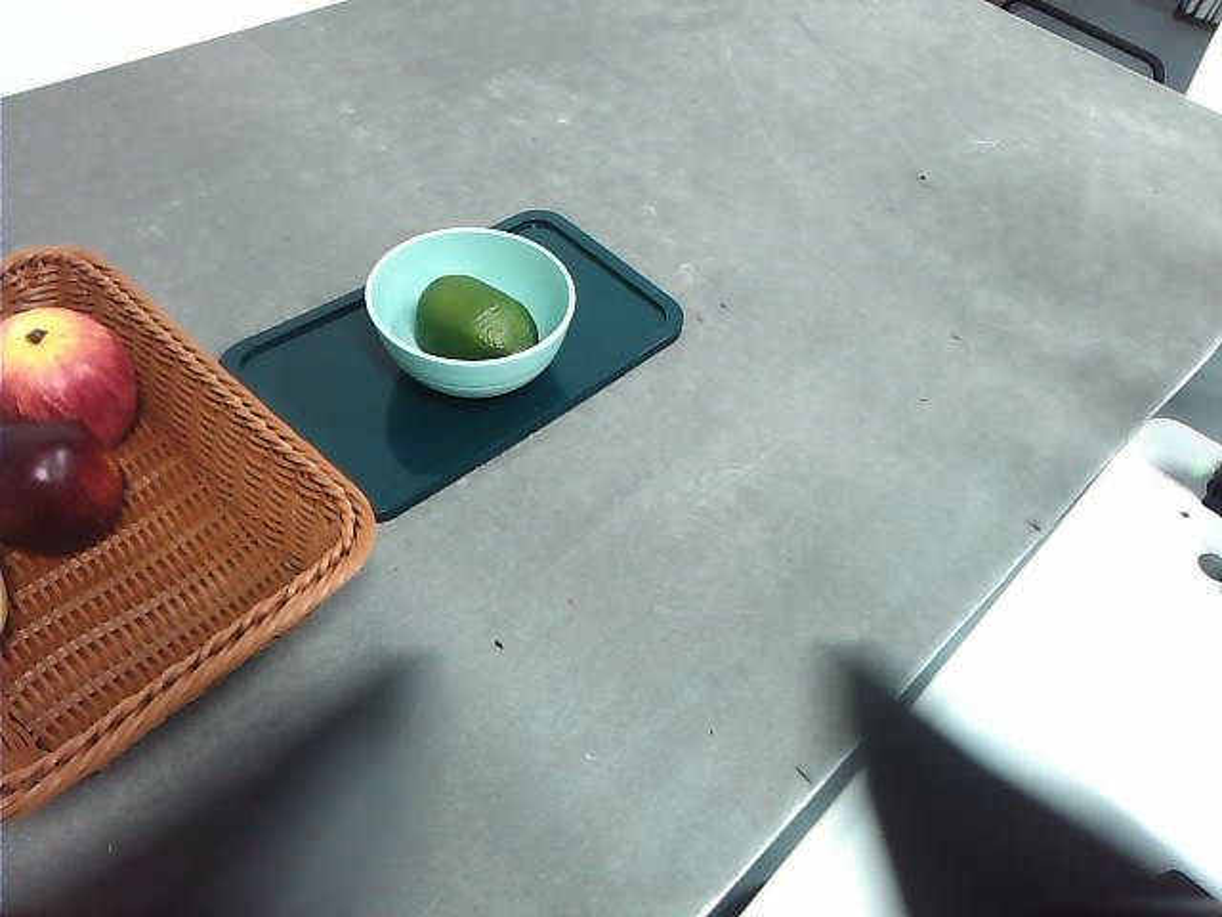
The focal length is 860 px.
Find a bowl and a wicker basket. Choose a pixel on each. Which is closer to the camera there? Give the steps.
Bowl: pixel (510, 262), depth: about 54.6 cm
Wicker basket: pixel (243, 530), depth: about 45.4 cm
Comparison: 45.4 < 54.6
Answer: wicker basket
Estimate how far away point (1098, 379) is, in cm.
60.2
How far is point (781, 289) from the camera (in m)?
0.633
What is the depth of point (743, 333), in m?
0.599
